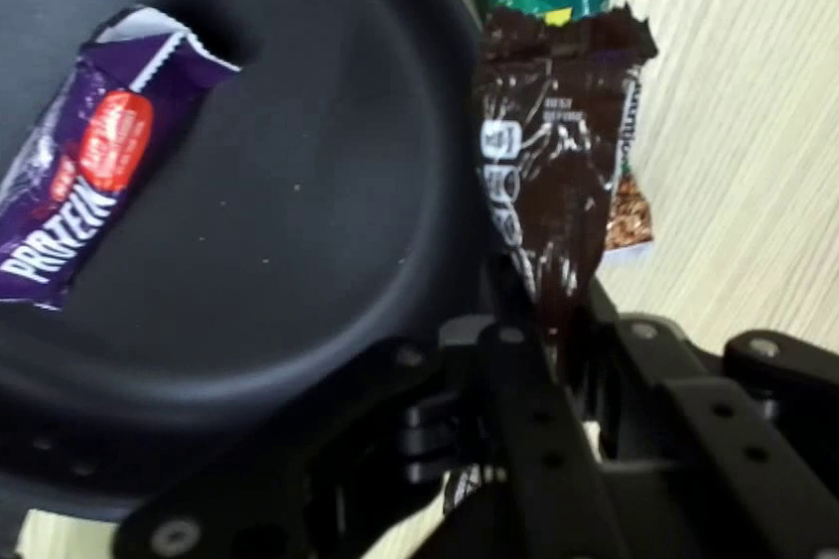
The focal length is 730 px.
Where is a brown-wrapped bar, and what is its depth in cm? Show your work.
Position in the image: (558, 143)
Endpoints: (481, 149), (617, 184)
Size in the image = √((617 − 481)² + (184 − 149)²) = 140 px
Real size ≈ 2.6 cm
Depth = focal length × real size / size in the image = 730 × 2.6 / 140 = 13.6 cm
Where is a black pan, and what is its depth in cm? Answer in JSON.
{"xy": [320, 173], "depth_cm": 28.7}
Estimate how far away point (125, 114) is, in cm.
24.3
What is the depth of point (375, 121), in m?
0.275
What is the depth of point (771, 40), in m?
0.262
